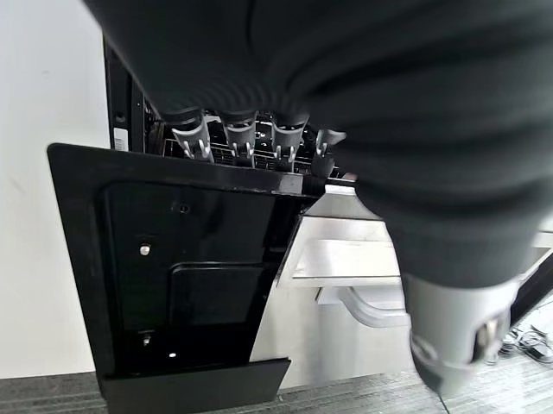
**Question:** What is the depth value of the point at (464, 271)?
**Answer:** 7.4 centimeters

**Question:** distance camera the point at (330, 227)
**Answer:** 21.0 centimeters

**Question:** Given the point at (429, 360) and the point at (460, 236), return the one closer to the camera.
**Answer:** The point at (460, 236)

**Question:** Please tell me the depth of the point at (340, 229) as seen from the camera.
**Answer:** 21.5 centimeters

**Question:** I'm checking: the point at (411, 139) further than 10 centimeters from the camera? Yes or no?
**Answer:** No

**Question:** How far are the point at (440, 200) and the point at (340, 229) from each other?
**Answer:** 15.1 centimeters

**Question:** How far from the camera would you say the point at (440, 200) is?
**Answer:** 6.5 centimeters

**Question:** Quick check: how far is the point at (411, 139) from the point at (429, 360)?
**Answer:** 10.2 centimeters

